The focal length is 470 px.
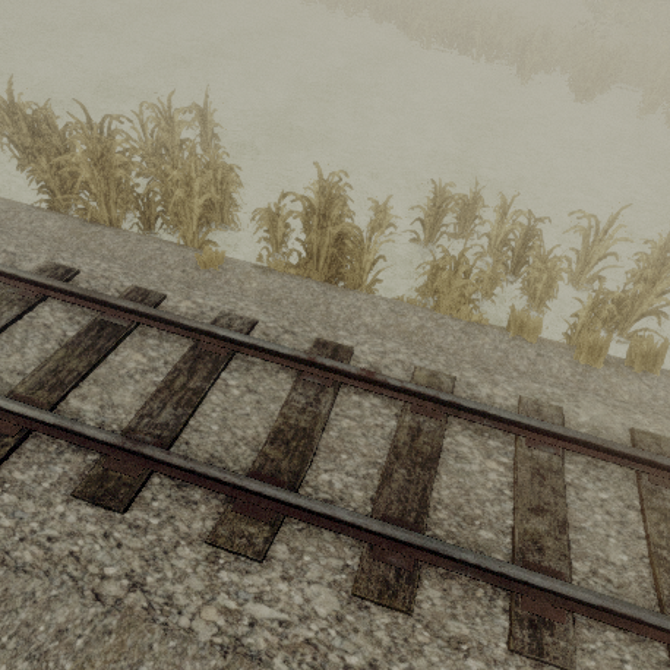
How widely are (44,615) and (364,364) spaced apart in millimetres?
3452

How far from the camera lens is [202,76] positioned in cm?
1602

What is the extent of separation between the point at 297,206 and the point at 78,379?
20.7 ft

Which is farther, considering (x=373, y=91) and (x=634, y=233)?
(x=373, y=91)

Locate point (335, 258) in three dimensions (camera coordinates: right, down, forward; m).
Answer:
(0.04, -1.19, 7.14)

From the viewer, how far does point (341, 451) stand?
4.60 meters

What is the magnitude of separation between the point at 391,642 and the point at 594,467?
2.64 meters

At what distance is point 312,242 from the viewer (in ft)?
22.3

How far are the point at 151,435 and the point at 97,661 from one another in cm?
171

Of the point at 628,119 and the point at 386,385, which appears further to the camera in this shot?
the point at 628,119

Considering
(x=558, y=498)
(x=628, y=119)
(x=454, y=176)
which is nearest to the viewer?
(x=558, y=498)

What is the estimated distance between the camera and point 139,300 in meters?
5.87

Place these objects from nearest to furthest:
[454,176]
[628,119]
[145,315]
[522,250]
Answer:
[145,315] → [522,250] → [454,176] → [628,119]

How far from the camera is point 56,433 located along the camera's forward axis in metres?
4.49

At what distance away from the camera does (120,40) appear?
18.3 metres

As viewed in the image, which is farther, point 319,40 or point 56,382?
point 319,40

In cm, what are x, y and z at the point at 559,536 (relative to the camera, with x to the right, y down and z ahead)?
(198, 176, 404)

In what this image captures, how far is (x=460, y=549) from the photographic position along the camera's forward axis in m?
3.75

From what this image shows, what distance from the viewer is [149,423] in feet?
15.2

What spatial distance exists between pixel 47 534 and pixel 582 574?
4.38 metres

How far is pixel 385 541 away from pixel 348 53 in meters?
21.4

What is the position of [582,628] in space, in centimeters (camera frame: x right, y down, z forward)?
(194, 228, 360)

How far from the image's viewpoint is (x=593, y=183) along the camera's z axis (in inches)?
471
